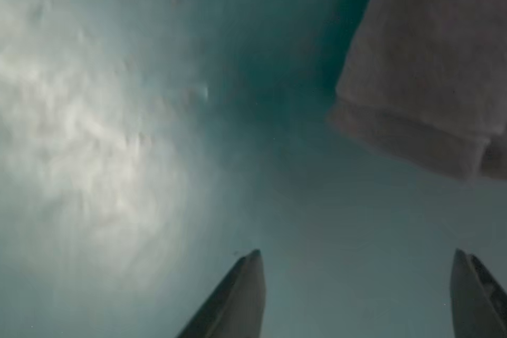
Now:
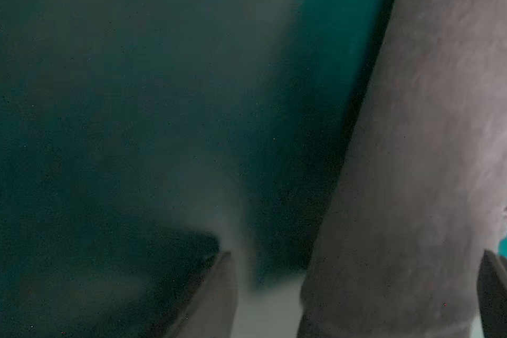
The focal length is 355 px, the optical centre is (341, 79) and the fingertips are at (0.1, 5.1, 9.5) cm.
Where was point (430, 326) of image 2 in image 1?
[425, 109]
